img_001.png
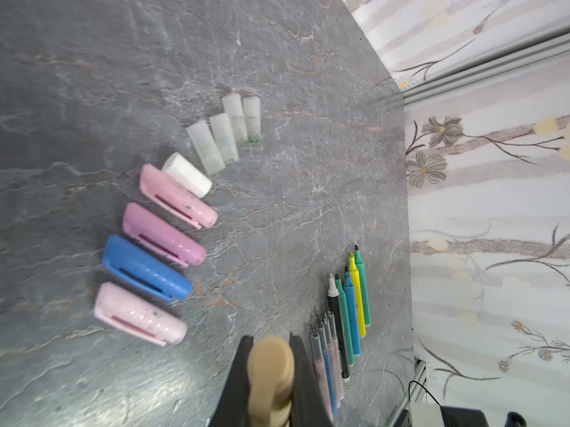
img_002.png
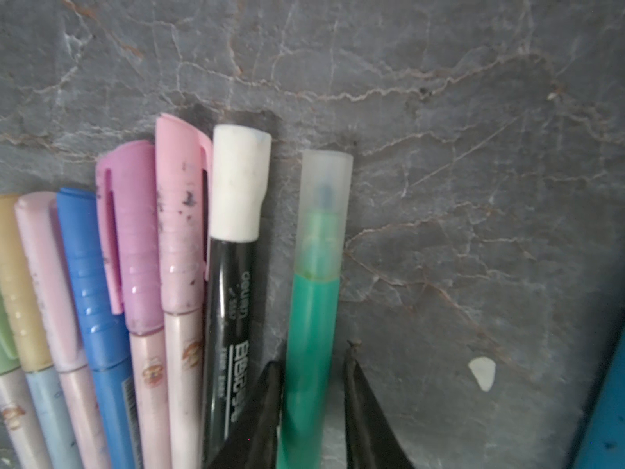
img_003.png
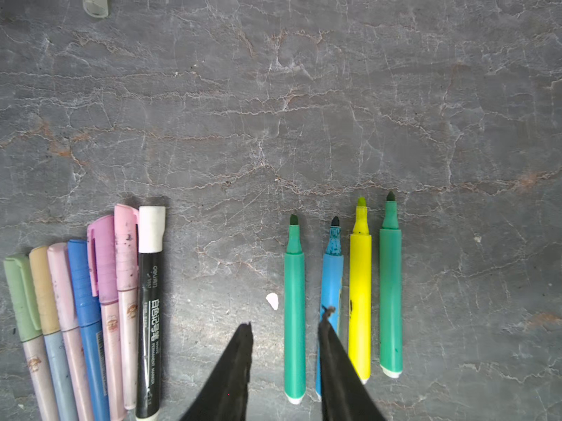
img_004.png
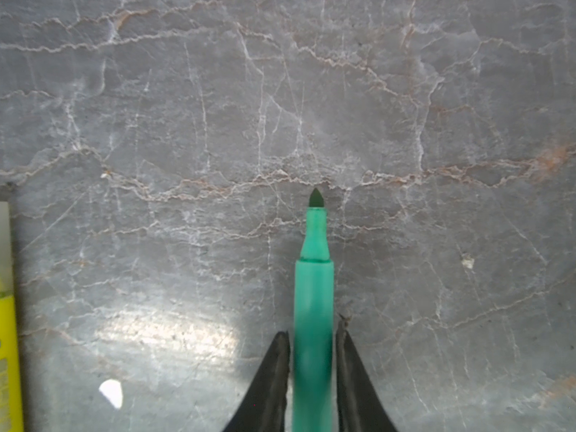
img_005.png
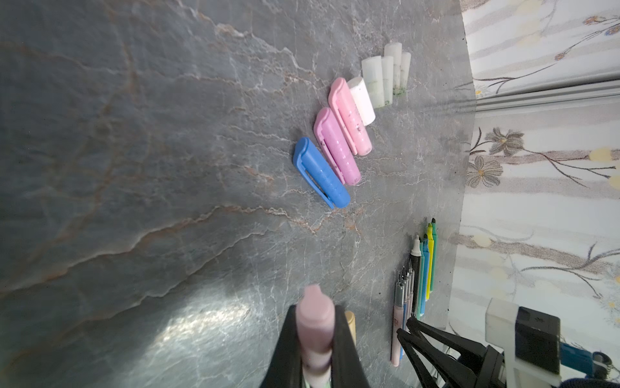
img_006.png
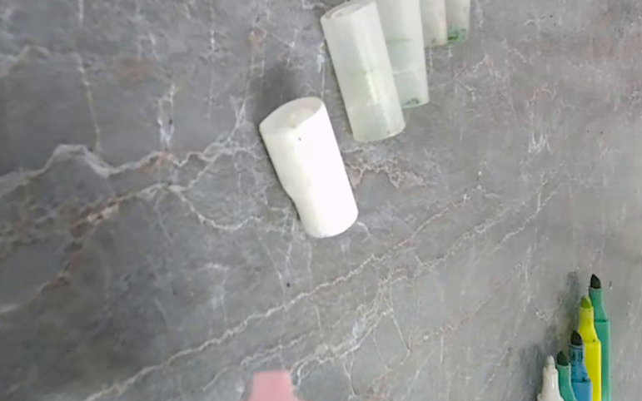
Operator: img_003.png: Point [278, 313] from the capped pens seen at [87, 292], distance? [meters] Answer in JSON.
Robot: {"value_m": 0.138}
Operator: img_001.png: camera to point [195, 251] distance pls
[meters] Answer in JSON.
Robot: {"value_m": 0.163}
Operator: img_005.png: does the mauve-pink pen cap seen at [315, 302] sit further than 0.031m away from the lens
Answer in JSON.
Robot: {"value": true}
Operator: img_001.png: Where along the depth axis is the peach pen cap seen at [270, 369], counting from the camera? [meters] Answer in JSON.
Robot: {"value_m": 0.070}
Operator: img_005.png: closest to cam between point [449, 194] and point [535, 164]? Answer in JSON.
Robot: {"value": "point [449, 194]"}
